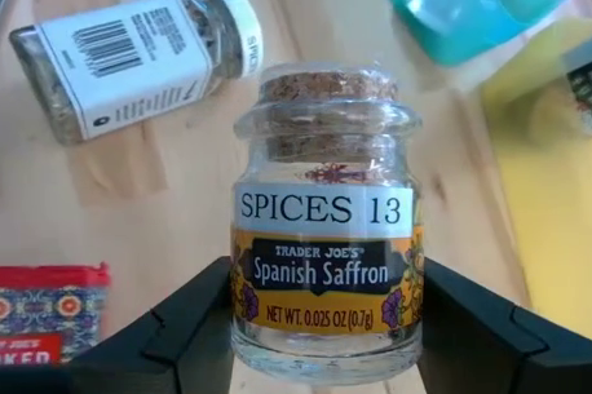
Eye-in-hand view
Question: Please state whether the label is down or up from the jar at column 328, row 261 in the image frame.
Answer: up

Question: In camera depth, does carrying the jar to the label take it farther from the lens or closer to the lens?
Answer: farther

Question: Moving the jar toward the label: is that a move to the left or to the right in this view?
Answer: left

